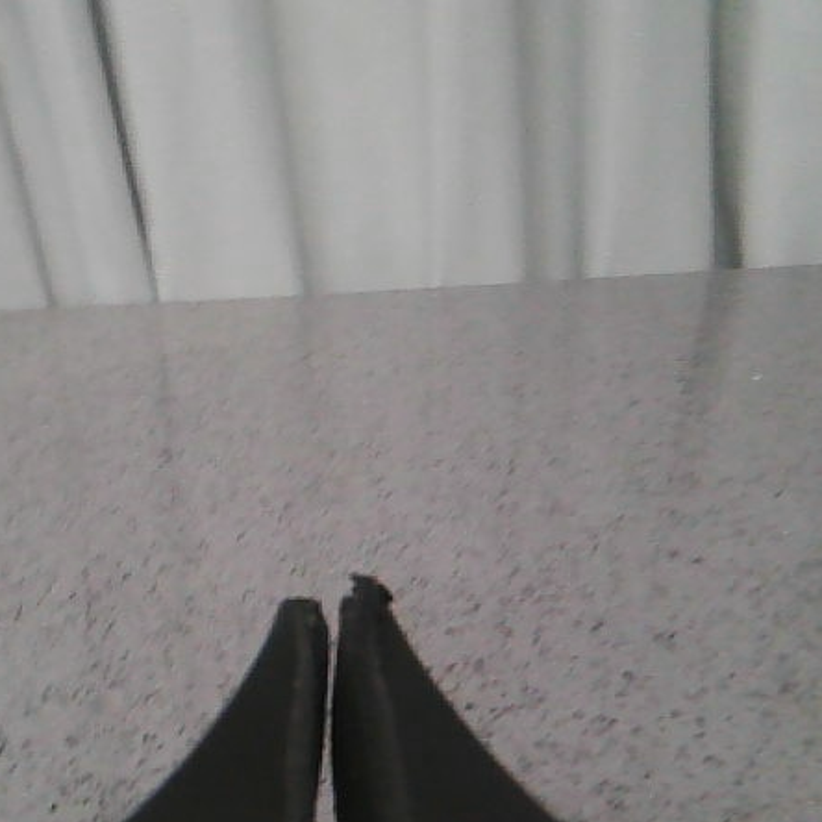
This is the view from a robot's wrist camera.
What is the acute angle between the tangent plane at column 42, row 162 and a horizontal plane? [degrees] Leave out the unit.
85
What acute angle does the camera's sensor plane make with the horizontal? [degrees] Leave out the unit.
66
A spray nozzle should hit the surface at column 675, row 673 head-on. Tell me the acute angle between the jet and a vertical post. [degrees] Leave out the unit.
0
